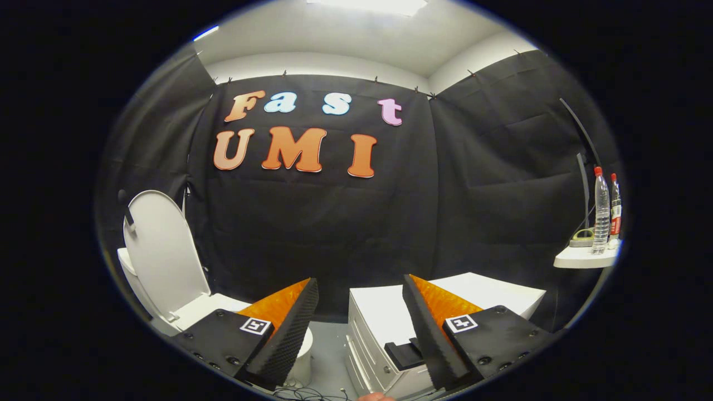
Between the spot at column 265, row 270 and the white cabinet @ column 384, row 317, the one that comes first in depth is the white cabinet @ column 384, row 317.
